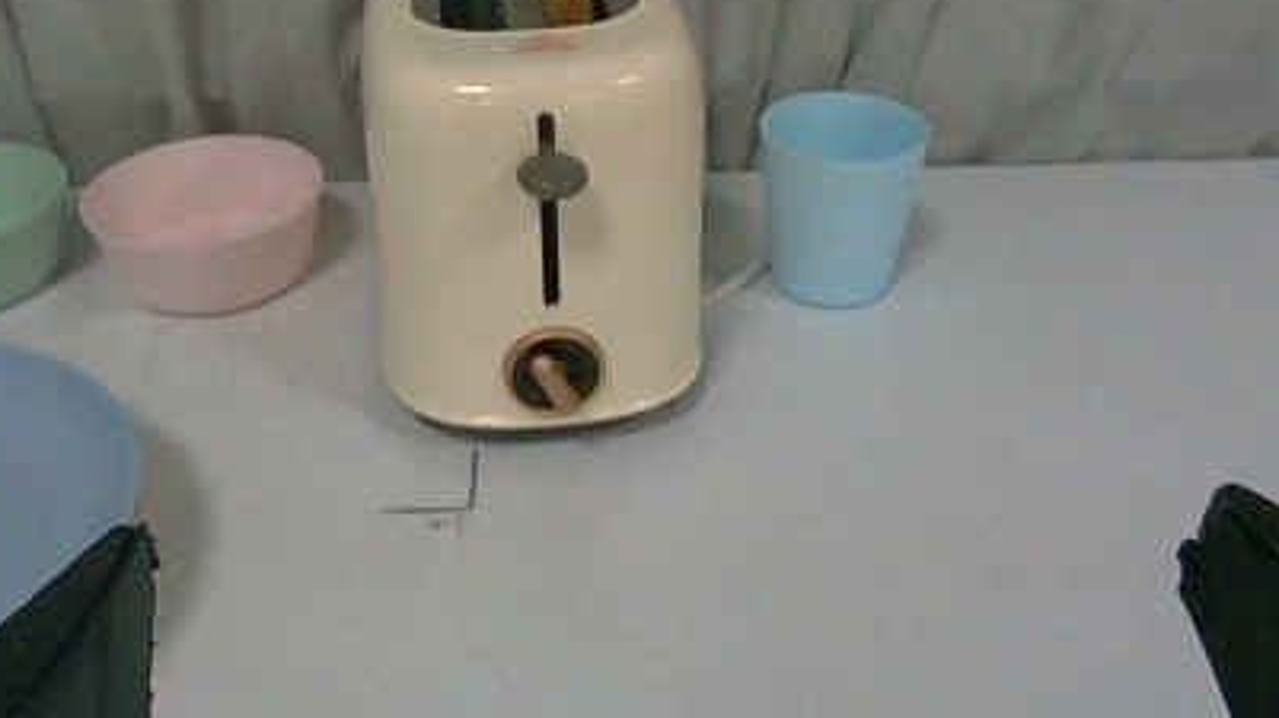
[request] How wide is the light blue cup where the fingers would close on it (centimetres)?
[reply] 6.4 cm
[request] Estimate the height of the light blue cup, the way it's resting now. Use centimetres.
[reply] 8.2 cm
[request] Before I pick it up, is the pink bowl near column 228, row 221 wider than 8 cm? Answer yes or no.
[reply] Yes
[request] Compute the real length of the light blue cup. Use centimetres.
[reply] 10.6 cm
